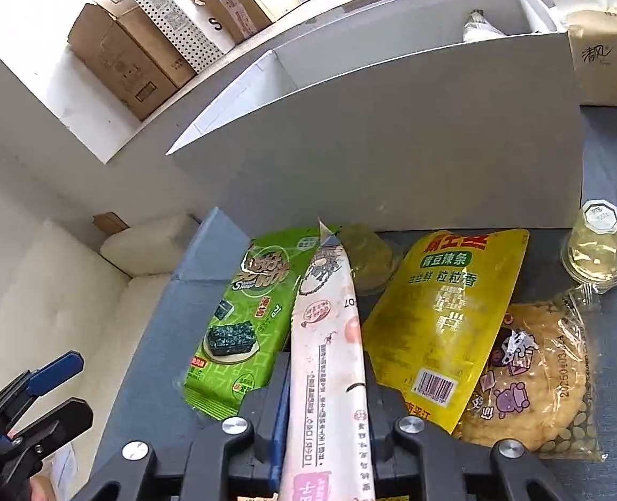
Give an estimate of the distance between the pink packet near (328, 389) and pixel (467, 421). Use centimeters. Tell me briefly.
Approximately 7.4 cm.

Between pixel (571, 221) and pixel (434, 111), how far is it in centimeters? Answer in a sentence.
The distance is about 10.6 cm.

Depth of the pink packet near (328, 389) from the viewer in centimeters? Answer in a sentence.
Its depth is about 8.5 cm.

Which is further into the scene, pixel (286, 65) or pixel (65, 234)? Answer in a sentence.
That's pixel (65, 234).

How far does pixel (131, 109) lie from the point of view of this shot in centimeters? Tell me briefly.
Maybe 83.2 cm.

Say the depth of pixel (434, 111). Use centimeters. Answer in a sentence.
It's roughly 13.9 cm from the lens.

